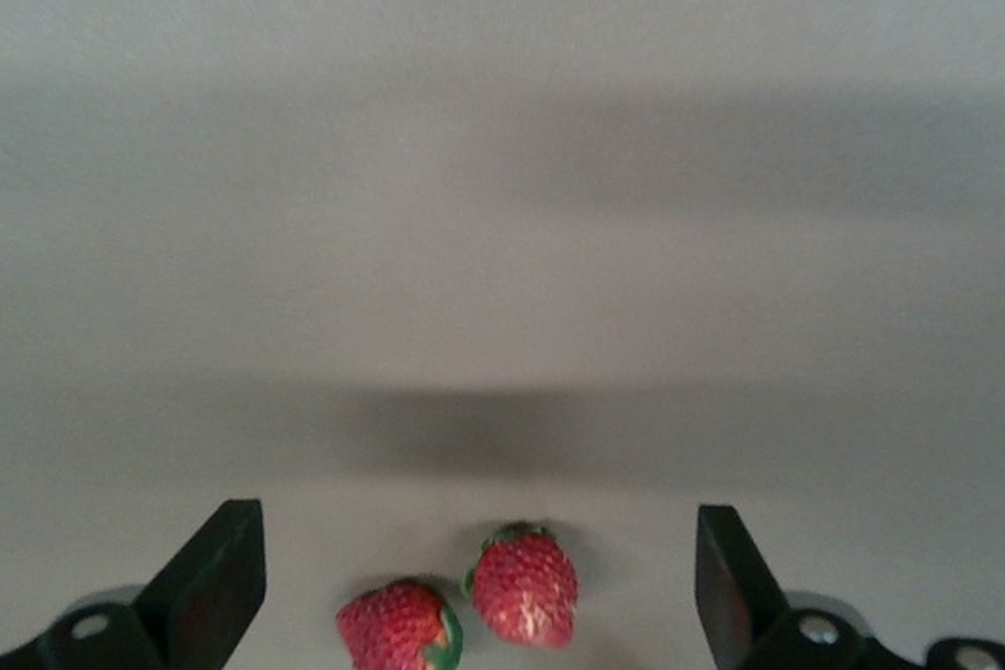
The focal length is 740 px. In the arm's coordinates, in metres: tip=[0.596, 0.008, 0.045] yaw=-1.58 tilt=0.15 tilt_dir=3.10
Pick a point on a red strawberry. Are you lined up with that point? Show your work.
Red strawberry: at (402, 634)
Spot straight below the gripper: (497, 412)
Error right in the picture ≈ -0.029 m
Error up in the picture ≈ -0.062 m
Picture right, in the arm's axes = (cos(yaw), sin(yaw)) = (cos(-1.58), sin(-1.58)) = (-0.009, -1.000)
Picture up, in the arm's axes = (-sin(yaw), cos(yaw)) = (1.000, -0.009)
Move = error right × picture right + error up × picture up = -0.029 × (-0.009, -1.000) + (-0.062) × (1.000, -0.009) = (-0.062, 0.030) m
Target = tip + move = (0.596, 0.008) + (-0.062, 0.030) = (0.534, 0.038) m
Distance to move = √((-0.062)² + 0.030²) = 0.069 m
Lined up (within 0.02 m)? 0.069 ≥ 0.02, so no
